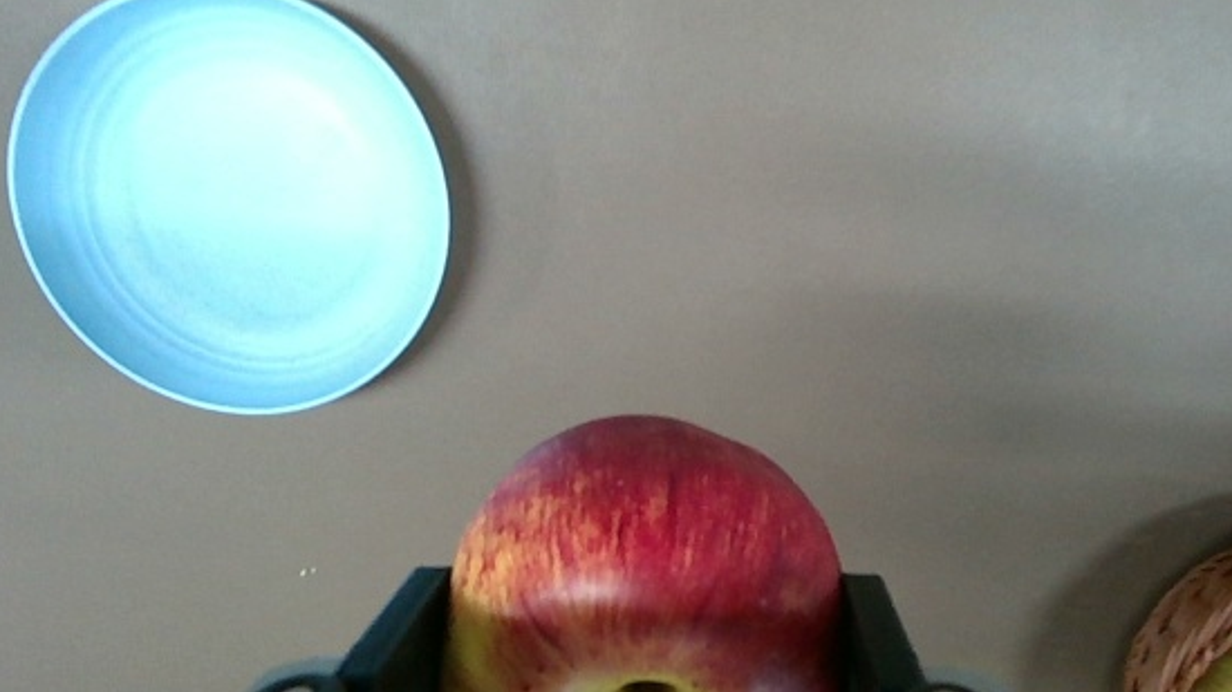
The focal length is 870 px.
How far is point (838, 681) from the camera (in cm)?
14.0
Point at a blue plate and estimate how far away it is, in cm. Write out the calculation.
Position in the image: (229, 195)
Opposite edges: (66, 32), (393, 360)
Apparent size = √((393 - 66)² + (360 - 32)²) = 463 px
Physical size ≈ 20.0 cm
Distance from the camera = focal length · physical size / apparent size = 870 · 20.0 / 463 = 37.6 cm
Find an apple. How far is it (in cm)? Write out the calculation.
Position in the image: (641, 677)
Opposite edges: (451, 628), (836, 628)
Apparent size = 836 - 451 = 385 px
Physical size ≈ 6.0 cm
Distance from the camera = focal length · physical size / apparent size = 870 · 6.0 / 385 = 13.6 cm
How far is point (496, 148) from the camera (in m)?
0.414
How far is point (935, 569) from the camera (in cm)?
47.5
